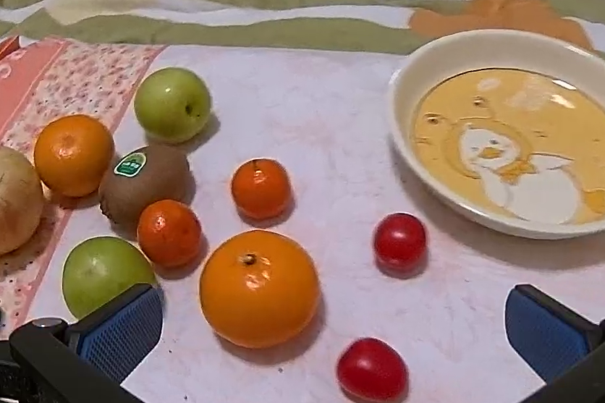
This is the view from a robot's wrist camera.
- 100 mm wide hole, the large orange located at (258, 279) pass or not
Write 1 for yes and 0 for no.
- 1
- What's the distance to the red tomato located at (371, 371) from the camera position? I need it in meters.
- It's roughly 0.247 m from the lens.
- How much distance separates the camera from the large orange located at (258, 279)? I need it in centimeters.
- Estimated at 25.9 cm.
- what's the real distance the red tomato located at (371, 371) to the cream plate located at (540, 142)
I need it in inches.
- I'd say 8.4 in.
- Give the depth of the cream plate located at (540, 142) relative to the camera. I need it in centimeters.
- Roughly 37.0 cm from the viewpoint.
